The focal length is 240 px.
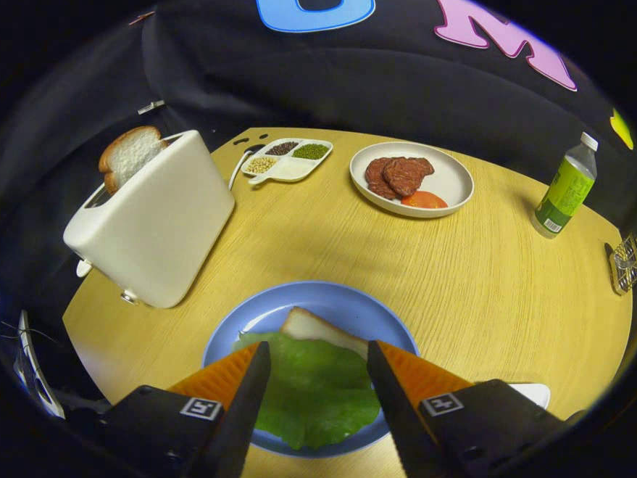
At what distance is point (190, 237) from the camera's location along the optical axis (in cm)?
26.7

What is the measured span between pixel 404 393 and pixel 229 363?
94 mm

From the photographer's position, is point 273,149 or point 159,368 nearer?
point 159,368

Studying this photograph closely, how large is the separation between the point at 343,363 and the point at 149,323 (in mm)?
263

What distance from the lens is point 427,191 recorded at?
0.335 meters

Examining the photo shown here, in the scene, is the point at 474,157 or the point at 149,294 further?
the point at 474,157

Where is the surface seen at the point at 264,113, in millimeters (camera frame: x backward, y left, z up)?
(-620, 165, 442)

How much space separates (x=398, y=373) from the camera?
0.307 feet

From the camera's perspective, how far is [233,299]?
0.853 feet

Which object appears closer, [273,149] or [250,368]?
[250,368]

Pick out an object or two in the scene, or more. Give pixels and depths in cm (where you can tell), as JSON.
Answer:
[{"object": "white plate", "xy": [455, 181], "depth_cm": 35.0}, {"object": "bread slice", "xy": [317, 326], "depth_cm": 19.8}, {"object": "small wire rack", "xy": [627, 263]}, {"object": "green lettuce leaf", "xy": [314, 388], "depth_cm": 15.2}, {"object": "blue plate", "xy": [328, 297], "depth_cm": 23.1}, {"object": "green-labelled bottle", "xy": [564, 188]}]

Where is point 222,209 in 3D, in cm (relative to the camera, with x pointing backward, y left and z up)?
(-32.8, 14.0, 5.2)

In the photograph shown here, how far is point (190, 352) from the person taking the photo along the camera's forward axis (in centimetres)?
21.4

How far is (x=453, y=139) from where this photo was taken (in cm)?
44.1

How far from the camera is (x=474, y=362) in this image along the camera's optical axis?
0.564 ft

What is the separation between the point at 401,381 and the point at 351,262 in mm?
198

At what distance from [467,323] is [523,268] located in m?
0.138

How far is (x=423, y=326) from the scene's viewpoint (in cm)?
21.1
